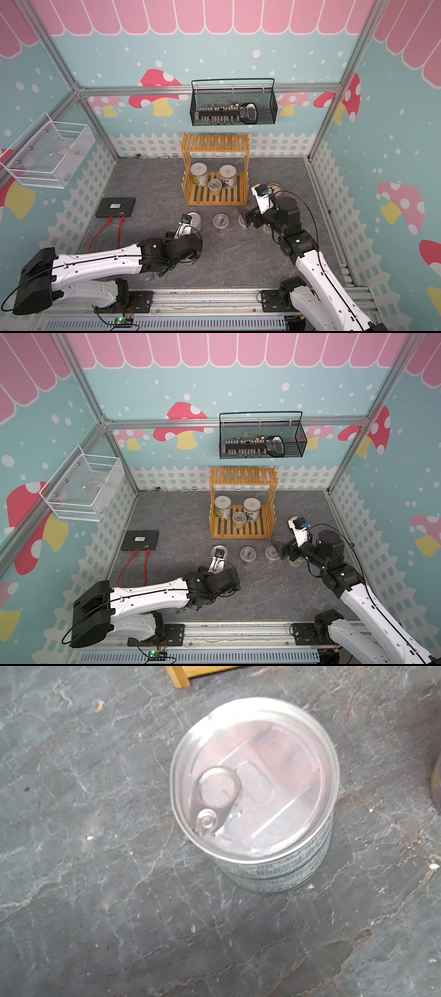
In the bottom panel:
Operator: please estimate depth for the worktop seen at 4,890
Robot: 24.5 centimetres
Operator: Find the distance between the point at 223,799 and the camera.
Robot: 16.4 centimetres
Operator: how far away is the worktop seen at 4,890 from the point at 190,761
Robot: 14.9 centimetres
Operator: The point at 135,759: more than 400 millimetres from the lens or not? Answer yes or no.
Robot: No
